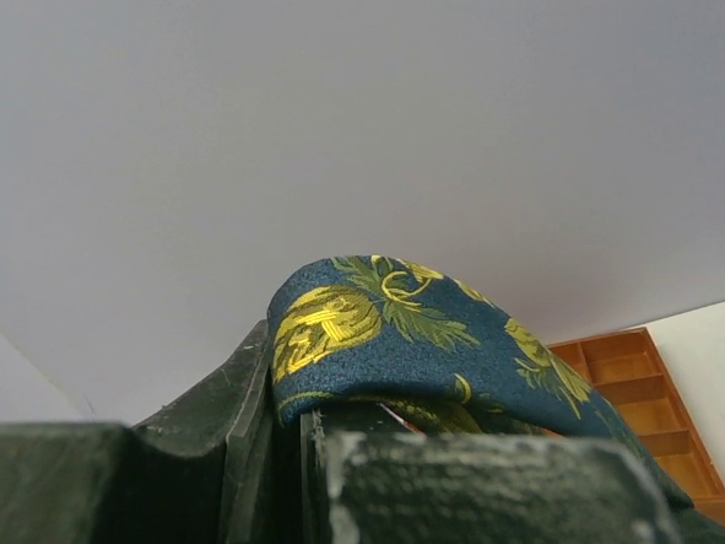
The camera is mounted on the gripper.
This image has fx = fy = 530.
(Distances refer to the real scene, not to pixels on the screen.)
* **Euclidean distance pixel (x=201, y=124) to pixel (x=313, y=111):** 14 cm
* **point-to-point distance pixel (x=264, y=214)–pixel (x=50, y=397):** 53 cm
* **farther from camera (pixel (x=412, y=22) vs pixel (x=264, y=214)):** pixel (x=264, y=214)
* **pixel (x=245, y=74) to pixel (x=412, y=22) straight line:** 20 cm
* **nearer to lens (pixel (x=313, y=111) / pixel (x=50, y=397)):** pixel (x=313, y=111)
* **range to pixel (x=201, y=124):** 64 cm
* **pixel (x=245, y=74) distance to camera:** 61 cm
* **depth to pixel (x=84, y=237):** 72 cm
